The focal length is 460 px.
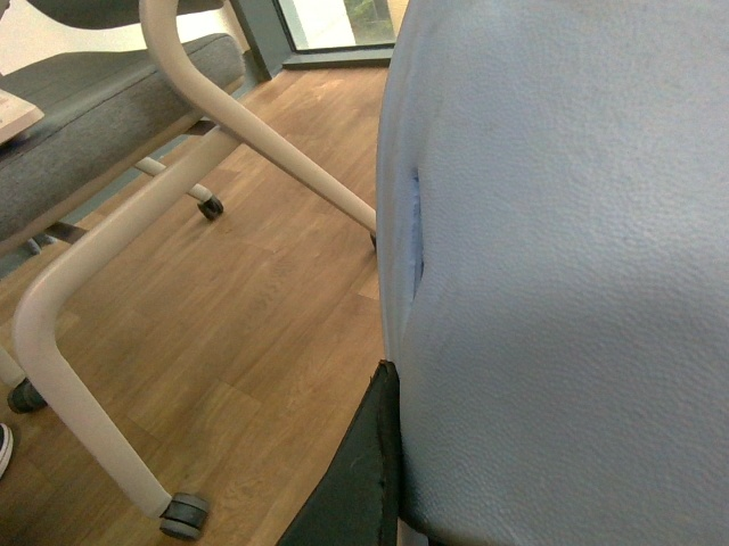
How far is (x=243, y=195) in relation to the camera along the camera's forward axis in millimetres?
1295

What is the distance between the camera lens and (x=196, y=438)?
2.385 ft

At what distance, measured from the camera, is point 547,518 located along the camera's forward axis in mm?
60

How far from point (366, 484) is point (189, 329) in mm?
938

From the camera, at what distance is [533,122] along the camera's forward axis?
0.064 m

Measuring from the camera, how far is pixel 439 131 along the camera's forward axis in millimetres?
73

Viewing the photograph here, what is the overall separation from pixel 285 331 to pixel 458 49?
791mm

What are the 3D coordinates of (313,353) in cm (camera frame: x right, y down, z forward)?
(-8.6, 12.6, 78.0)

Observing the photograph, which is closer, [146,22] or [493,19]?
[493,19]

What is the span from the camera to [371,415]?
2.75 inches

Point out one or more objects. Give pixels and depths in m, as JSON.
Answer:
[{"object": "grey seat", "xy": [80, 126], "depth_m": 0.454}]

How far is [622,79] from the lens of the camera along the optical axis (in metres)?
0.061

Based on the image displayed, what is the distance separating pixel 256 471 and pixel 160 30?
566mm

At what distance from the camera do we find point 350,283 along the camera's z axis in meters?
0.875

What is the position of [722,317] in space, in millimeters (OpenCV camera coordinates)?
(42, 5, 53)

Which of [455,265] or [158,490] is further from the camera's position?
[158,490]

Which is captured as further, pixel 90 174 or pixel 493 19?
pixel 90 174

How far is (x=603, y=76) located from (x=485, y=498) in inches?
2.38
